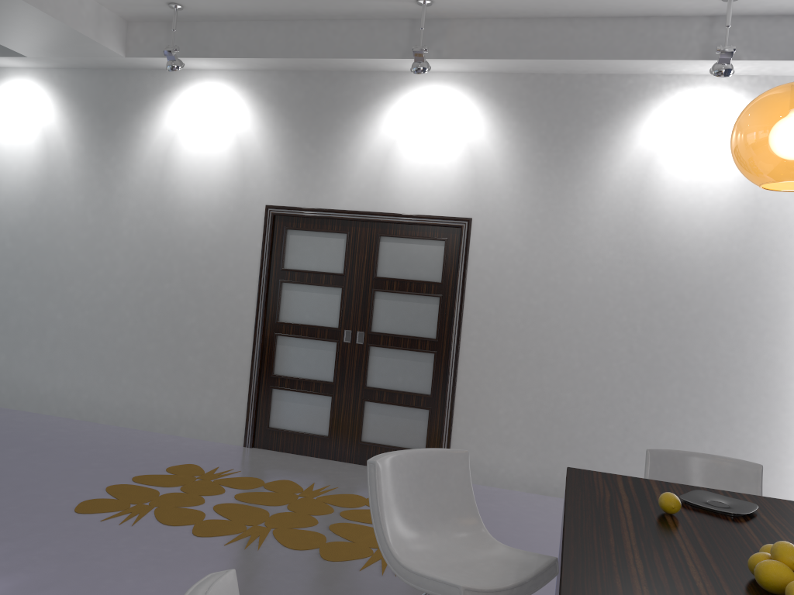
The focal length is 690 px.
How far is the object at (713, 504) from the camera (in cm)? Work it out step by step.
Endpoints: (684, 493), (753, 512)
Real size ≈ 25.5 cm
Size in the image = √((753 - 684)² + (512 - 493)²) = 72 px
Distance from the camera = focal length · real size / size in the image = 690 · 25.5 / 72 = 244.4 cm
